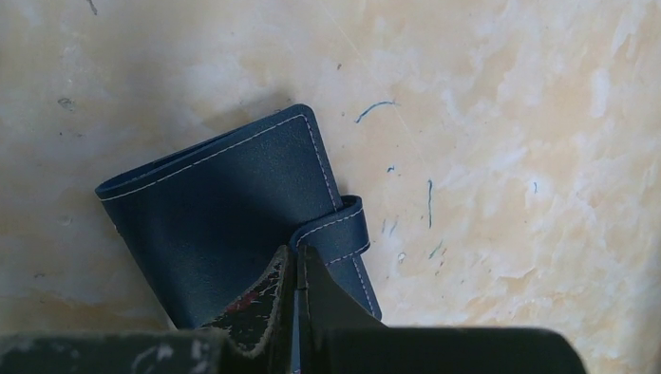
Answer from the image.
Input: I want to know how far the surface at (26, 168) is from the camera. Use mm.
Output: 123 mm.
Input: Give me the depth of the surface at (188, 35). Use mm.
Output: 131 mm.
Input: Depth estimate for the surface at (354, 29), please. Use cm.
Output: 15.4 cm.
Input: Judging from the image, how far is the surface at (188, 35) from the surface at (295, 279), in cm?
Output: 8.5 cm.
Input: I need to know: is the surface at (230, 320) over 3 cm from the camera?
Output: Yes.
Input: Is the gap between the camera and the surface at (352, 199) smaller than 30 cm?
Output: Yes.
